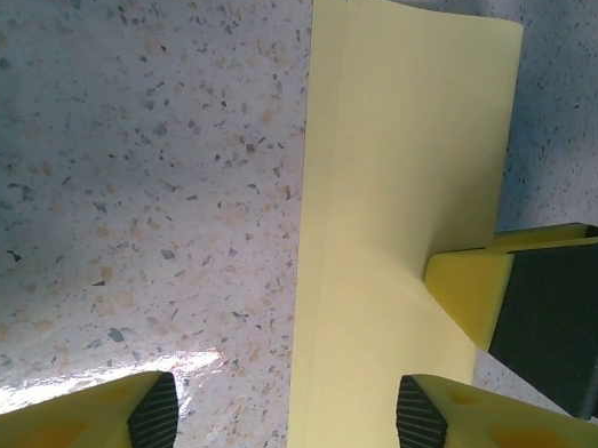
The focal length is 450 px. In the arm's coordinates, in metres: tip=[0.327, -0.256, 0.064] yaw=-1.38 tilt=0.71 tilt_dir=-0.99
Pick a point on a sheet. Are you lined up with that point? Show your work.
Sheet: pixel (396, 174)
Going straight down, the gripper lands at: (179, 313)
Gap right in the picture ~ 0.094 m
Gap up in the picture ~ 0.036 m
Picture right, in the arm's axes = (cos(yaw), sin(yaw)) = (cos(-1.38), sin(-1.38)) = (0.190, -0.982)
Picture up, in the arm's axes = (-sin(yaw), cos(yaw)) = (0.982, 0.190)
Move = gap right * picture right + gap up * picture up = 0.094 * (0.190, -0.982) + 0.036 * (0.982, 0.190) = (0.053, -0.085) m
New position = tip + move = (0.327, -0.256) + (0.053, -0.085) = (0.380, -0.341) m
Distance to move = sqrt(0.053**2 + (-0.085)**2) = 0.100 m
Lined up (within 0.02 m)? 0.100 >= 0.02, so no
